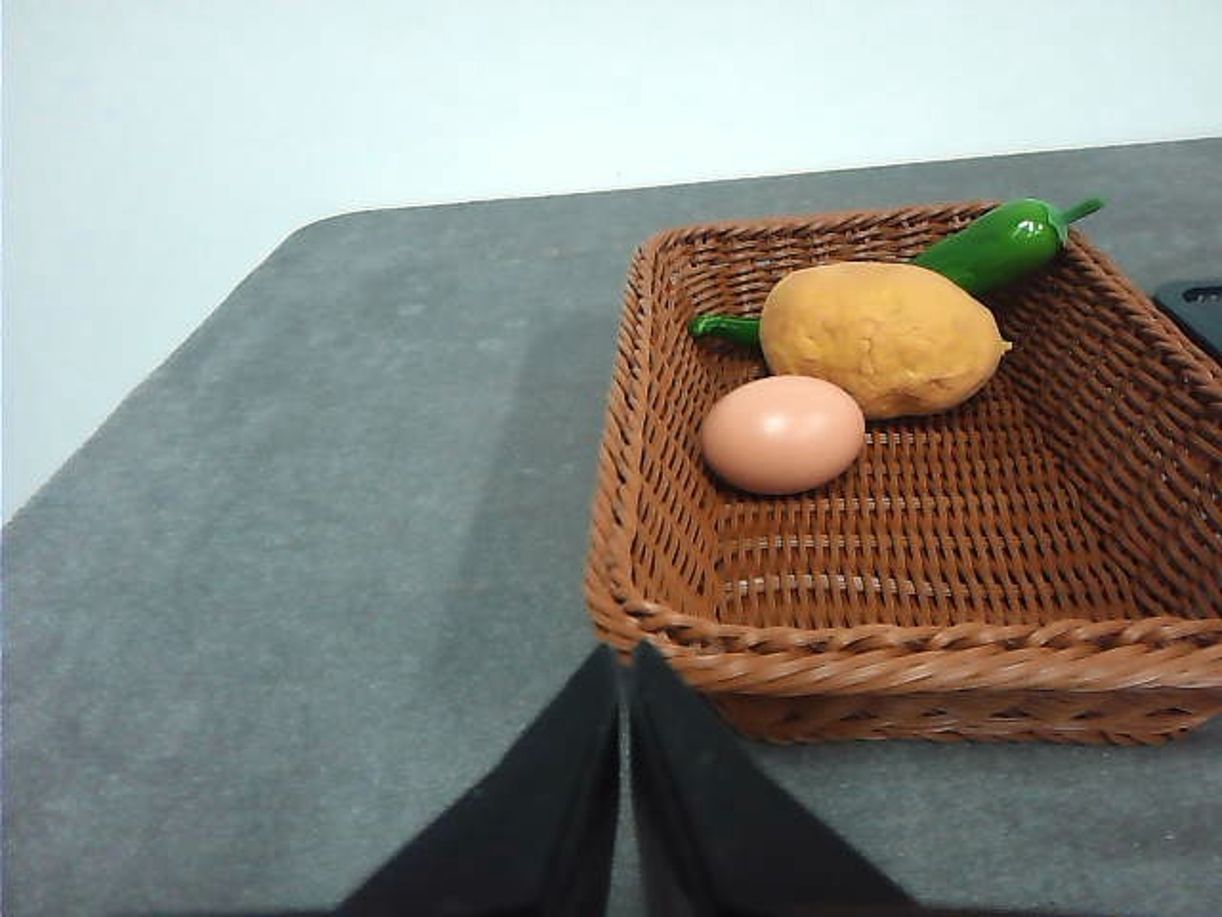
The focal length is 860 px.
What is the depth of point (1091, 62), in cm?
65.6
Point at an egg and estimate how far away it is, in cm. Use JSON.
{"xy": [781, 432], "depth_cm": 30.3}
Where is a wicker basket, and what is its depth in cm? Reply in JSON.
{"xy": [898, 660], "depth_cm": 19.2}
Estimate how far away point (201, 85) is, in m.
0.669
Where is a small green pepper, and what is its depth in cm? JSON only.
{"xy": [993, 247], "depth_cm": 36.9}
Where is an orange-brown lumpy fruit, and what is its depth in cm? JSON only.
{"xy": [883, 339], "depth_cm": 32.6}
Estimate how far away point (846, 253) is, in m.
0.428
